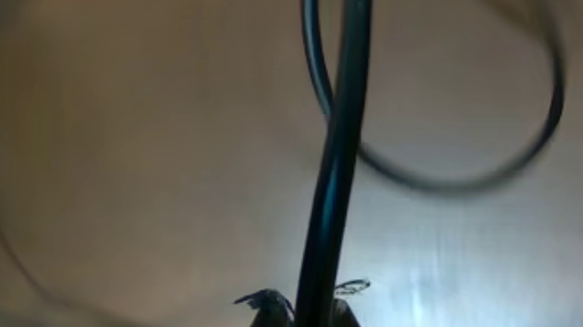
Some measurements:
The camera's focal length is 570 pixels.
Of the pair the spot at pixel 437,283 and the spot at pixel 180,264, the one farther out is the spot at pixel 180,264.
The spot at pixel 97,236 sits 14.4 inches from the camera.
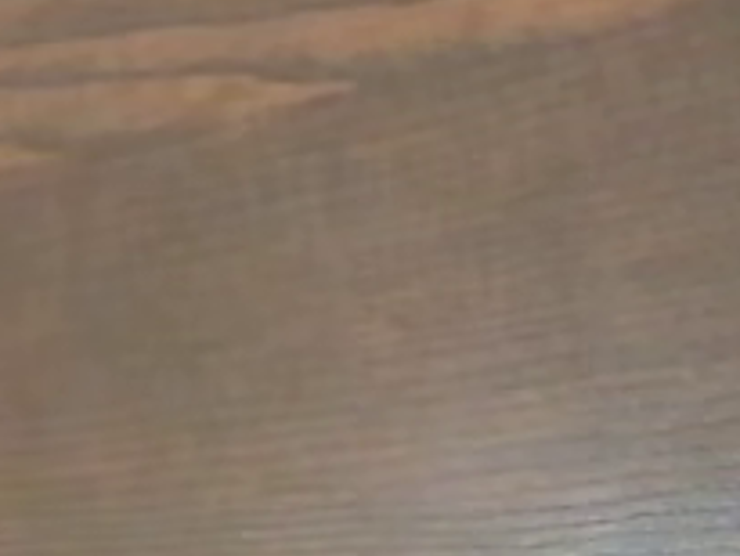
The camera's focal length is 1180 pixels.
Of the pair the spot at pixel 290,250 and the spot at pixel 644,232, the one farther out is the spot at pixel 290,250.
The spot at pixel 438,110 sits 12.7 inches from the camera.
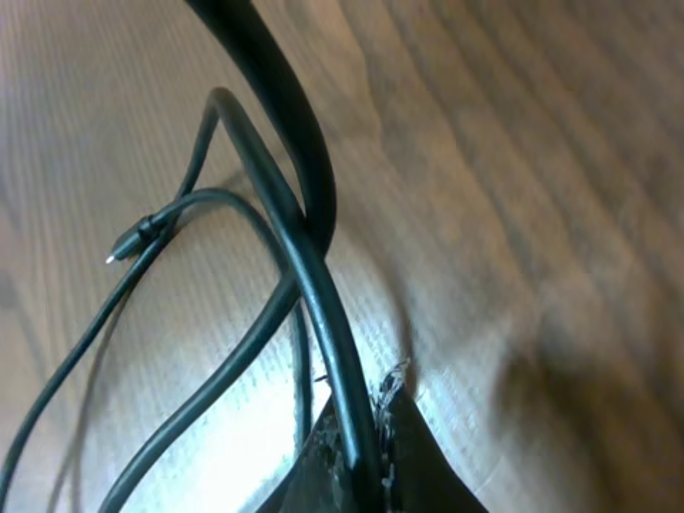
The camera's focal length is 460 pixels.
Of the pair the spot at pixel 214,64 and the spot at pixel 203,382, the one farther out is the spot at pixel 214,64.
The spot at pixel 570,324 sits 4.7 inches from the camera.
